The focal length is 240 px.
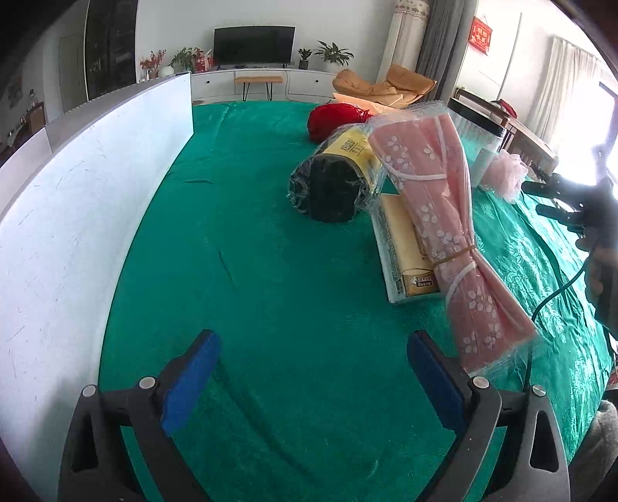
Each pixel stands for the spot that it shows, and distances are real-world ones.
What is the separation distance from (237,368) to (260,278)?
0.188 feet

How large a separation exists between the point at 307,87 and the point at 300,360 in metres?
2.77

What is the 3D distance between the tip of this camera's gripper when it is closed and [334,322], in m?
0.01

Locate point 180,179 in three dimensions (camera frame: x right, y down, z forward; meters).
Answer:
(-0.132, -0.086, 0.200)

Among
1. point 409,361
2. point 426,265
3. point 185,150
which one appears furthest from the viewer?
point 185,150

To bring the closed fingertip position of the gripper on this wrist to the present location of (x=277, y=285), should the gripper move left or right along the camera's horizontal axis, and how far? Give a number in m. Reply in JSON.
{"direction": "left", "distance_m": 0.021}

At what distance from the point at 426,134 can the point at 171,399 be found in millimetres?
199

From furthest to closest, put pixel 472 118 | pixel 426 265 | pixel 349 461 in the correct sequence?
pixel 472 118
pixel 426 265
pixel 349 461

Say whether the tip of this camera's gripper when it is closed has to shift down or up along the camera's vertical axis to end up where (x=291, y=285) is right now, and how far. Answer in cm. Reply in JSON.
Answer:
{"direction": "up", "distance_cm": 2.3}

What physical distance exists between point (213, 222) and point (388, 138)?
141 mm

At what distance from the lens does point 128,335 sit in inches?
4.12

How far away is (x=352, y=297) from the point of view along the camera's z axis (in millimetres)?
145

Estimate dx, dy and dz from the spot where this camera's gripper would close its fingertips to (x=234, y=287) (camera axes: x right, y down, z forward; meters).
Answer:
(-0.047, -0.021, 0.007)

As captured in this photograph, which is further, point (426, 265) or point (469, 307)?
point (426, 265)

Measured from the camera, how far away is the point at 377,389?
0.11 metres

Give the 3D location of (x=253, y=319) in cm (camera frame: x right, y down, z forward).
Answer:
(-3.3, 3.0, 12.7)

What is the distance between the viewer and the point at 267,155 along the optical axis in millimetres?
246

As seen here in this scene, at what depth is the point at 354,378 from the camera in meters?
0.11

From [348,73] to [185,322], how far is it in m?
2.28

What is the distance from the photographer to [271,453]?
3.29 inches

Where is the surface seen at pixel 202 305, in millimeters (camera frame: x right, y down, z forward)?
(-64, 23, 126)

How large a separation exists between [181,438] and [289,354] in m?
0.07

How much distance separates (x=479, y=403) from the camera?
0.177ft

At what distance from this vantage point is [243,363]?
0.11m

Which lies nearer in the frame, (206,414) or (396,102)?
(206,414)

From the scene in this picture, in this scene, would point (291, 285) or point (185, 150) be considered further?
point (185, 150)

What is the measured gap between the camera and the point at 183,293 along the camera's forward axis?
5.07 inches
